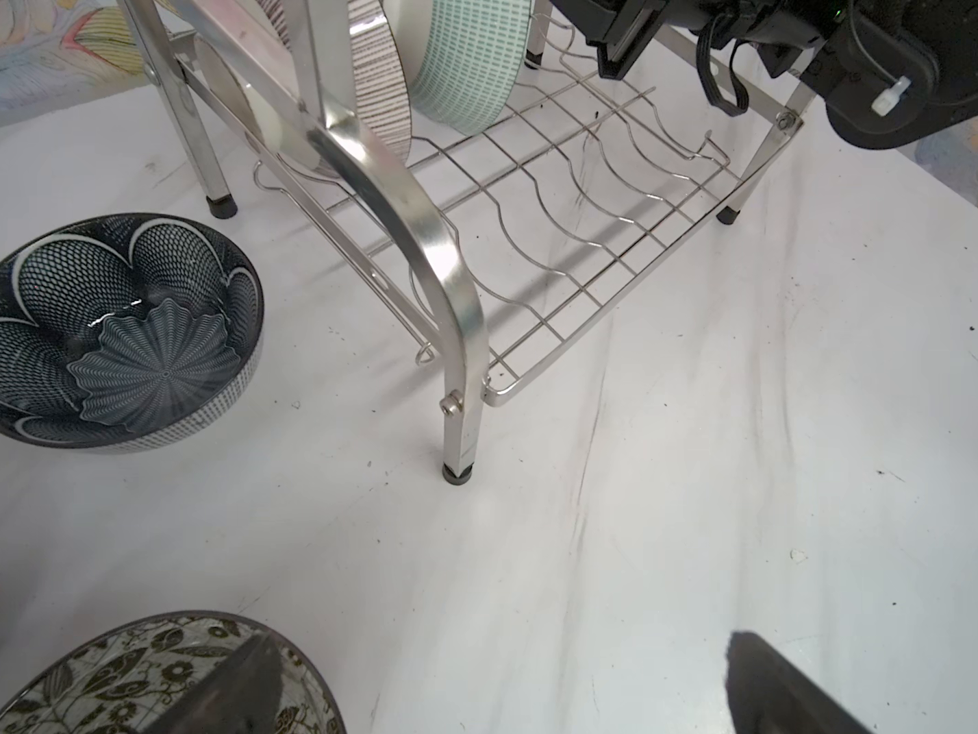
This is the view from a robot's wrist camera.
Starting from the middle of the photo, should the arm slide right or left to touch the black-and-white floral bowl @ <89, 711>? Left
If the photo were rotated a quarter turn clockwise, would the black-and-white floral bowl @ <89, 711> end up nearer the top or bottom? Top
